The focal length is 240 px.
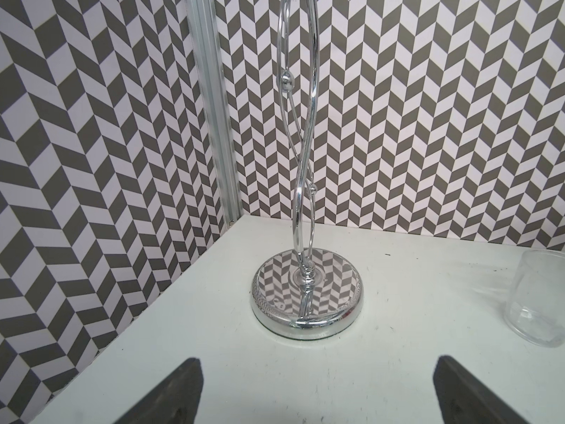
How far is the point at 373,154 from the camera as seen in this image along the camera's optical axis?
1.443 ft

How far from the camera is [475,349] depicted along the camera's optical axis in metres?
0.258

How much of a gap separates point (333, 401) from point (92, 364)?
27.8 centimetres

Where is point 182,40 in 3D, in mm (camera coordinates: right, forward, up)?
(-163, 412, 262)

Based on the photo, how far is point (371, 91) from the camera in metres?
0.403

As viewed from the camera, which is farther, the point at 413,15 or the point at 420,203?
the point at 420,203

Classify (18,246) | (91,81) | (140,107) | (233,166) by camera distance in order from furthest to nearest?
1. (233,166)
2. (140,107)
3. (91,81)
4. (18,246)

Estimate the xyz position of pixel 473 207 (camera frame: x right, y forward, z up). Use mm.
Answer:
(357, 421, 9)

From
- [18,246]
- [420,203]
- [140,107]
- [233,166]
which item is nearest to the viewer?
[18,246]

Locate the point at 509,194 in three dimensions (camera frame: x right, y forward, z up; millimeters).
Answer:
(404, 396, 30)

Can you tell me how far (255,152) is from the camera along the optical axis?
51.1 cm

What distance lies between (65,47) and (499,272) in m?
0.641

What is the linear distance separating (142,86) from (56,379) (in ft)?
1.146

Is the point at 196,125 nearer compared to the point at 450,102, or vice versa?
the point at 450,102

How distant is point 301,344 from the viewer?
277 mm

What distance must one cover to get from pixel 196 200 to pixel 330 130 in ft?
0.937

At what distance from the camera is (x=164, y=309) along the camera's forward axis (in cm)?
34.5

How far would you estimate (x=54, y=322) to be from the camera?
0.888 ft

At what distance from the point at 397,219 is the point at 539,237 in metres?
0.252

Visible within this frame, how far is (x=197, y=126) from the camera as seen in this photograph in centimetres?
45.8

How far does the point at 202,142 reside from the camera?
0.474m

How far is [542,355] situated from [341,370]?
9.14 inches

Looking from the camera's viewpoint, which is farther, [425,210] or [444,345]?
[425,210]
